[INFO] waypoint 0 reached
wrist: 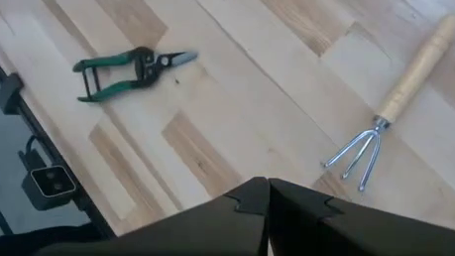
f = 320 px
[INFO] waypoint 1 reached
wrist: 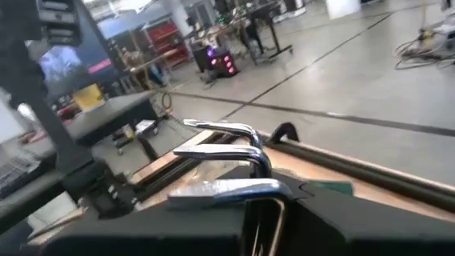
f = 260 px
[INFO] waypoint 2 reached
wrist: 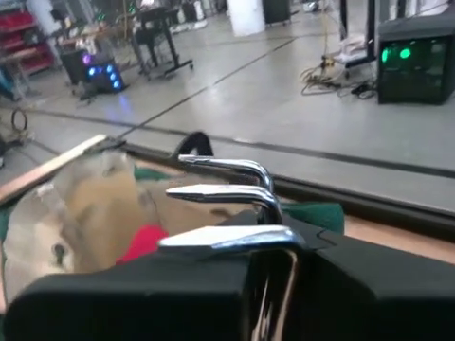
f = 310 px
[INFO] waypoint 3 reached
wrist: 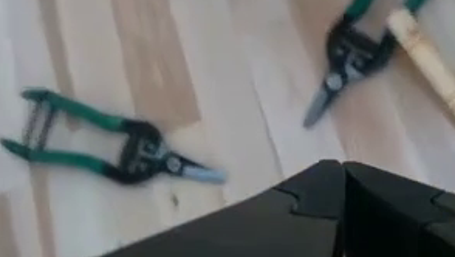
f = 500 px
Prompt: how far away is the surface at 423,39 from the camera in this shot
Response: 31.6 cm.

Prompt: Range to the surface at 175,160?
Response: 35.9 cm.

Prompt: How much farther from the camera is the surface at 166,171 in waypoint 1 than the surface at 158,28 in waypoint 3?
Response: 27.6 cm.

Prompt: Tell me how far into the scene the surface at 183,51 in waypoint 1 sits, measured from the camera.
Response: 547.9 cm.

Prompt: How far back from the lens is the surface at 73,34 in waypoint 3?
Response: 41.6 cm.

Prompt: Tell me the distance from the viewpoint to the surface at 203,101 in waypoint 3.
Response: 37.3 cm.

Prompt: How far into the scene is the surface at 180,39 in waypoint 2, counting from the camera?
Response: 582.3 cm.

